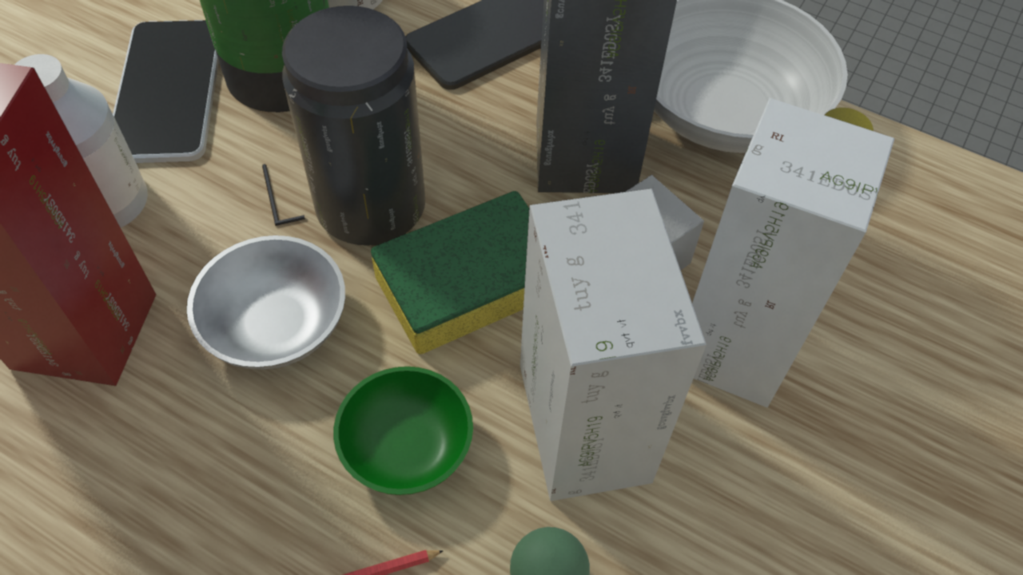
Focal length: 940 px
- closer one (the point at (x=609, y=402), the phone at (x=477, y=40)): the point at (x=609, y=402)
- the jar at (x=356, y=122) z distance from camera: 536 millimeters
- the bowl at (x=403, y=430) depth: 562 millimeters
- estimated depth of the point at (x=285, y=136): 695 millimeters
